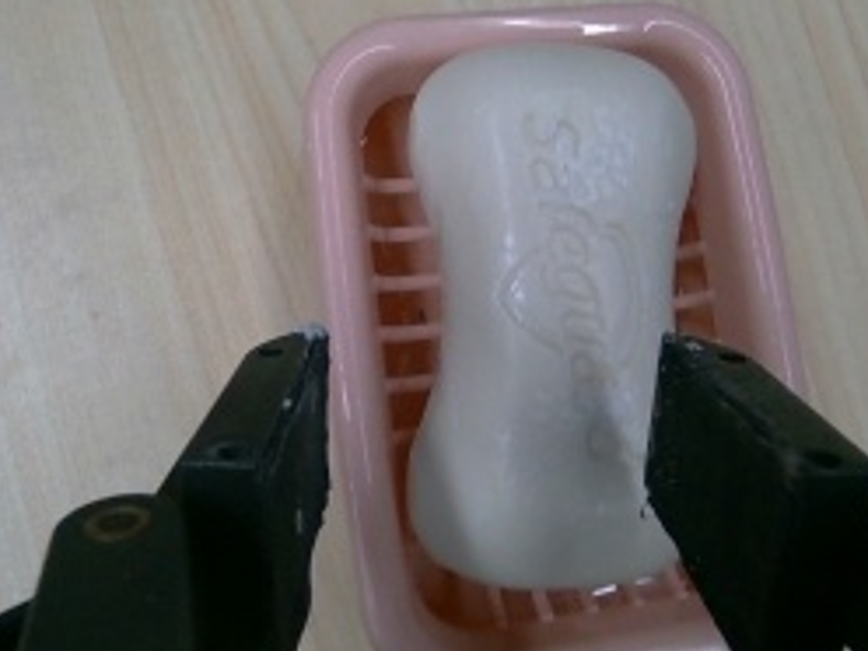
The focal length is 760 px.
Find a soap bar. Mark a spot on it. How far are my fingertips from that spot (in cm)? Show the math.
Where the fingertips would meet: at (475, 376), depth ≈ 11.2 cm
Soap bar: at (551, 316), depth ≈ 12.0 cm
Forward = object depth - fingertip depth = 12.0 - 11.2 = 0.8 cm
Right of the fingertips ≈ 1.3 cm
Down from the fingertips ≈ -0.9 cm
Total distance = sqrt(forward^2 + right^2 + down^2) = sqrt(0.8^2 + 1.3^2 + (-0.9)^2) = 1.8 cm
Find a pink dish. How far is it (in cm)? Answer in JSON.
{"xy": [351, 176], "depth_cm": 13.3}
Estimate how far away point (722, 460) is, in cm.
8.1
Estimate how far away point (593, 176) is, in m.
0.122
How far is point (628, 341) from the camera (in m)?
0.122
